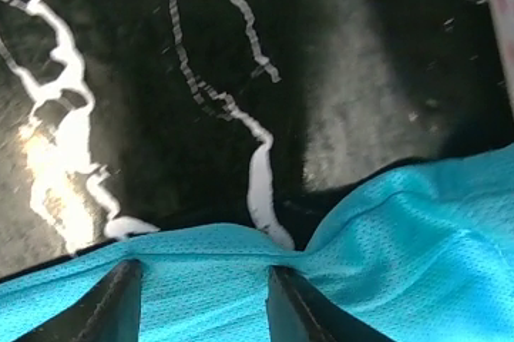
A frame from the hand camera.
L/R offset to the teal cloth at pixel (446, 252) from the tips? Roughly 7 centimeters right.
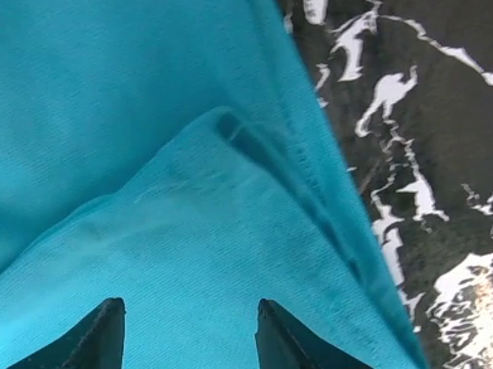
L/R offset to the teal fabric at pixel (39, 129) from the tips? Roughly 5 centimeters left.
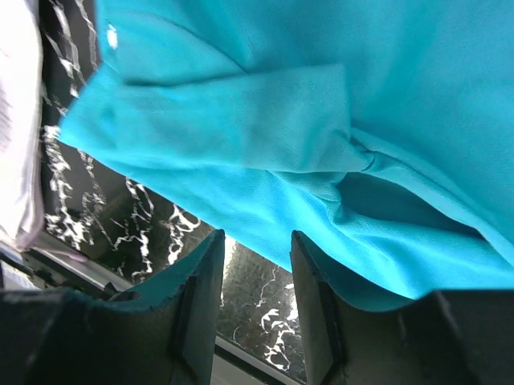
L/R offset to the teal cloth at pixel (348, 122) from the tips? Roughly 4 centimeters right.
